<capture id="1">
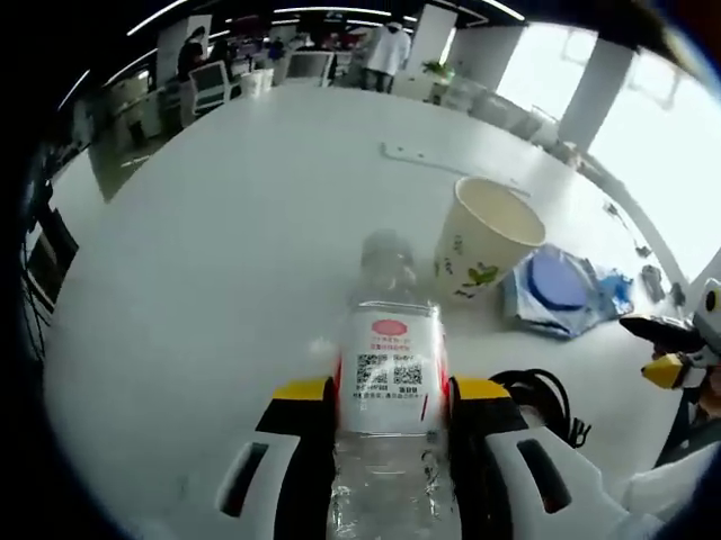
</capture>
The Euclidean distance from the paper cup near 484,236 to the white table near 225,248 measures 196 mm.
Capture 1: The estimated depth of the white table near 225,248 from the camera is 169 mm.
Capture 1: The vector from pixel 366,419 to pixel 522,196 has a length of 431 mm.
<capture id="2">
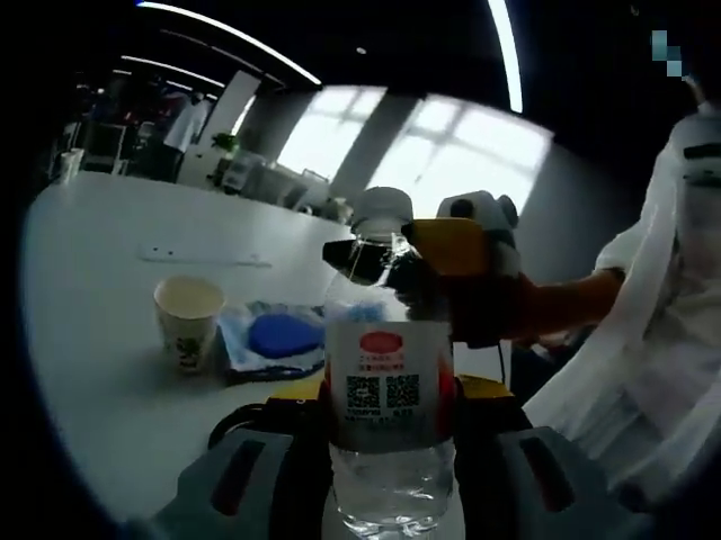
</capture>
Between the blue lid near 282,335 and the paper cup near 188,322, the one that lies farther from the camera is the blue lid.
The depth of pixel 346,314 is 97 mm.
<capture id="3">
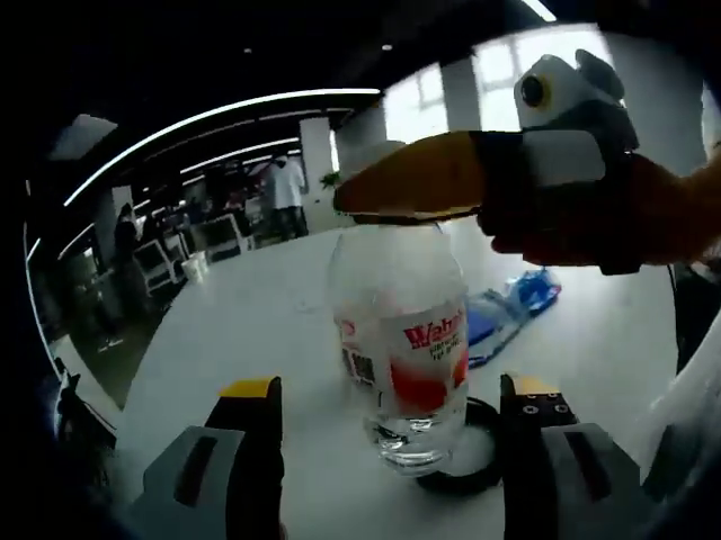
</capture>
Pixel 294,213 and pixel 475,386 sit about 2753 mm from each other.
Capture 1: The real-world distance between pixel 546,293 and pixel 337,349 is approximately 206 mm.
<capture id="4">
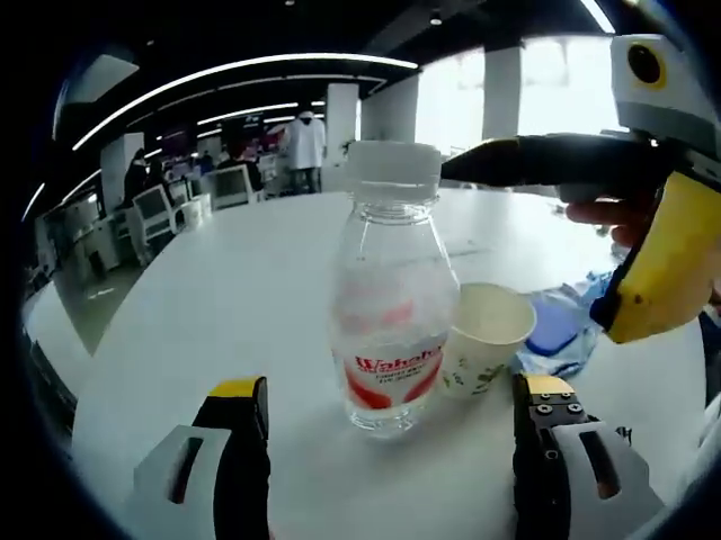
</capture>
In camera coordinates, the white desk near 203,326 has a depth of 225 mm.
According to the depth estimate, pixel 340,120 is 4307 mm from the camera.
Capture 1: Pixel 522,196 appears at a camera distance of 361 mm.
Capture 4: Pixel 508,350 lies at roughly 128 mm from the camera.
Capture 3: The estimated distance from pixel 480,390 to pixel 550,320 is 198 mm.
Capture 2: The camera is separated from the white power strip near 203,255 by 358 mm.
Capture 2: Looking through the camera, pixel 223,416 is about 155 mm away.
